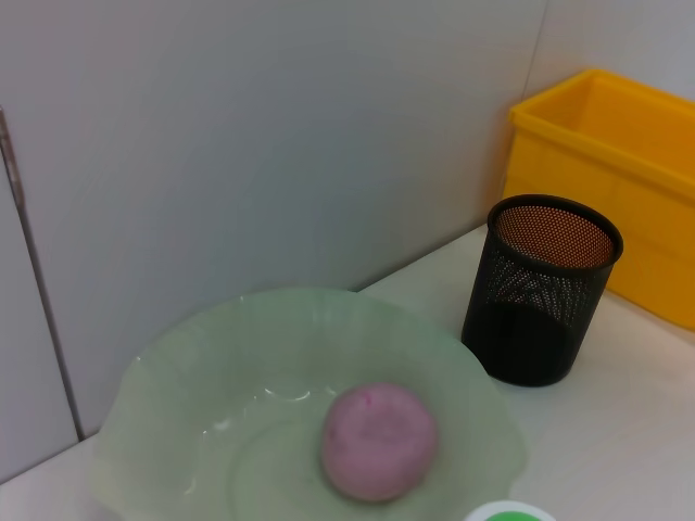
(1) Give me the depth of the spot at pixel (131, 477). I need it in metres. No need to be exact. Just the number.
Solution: 0.34
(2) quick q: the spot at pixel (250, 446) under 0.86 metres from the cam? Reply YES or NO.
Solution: YES
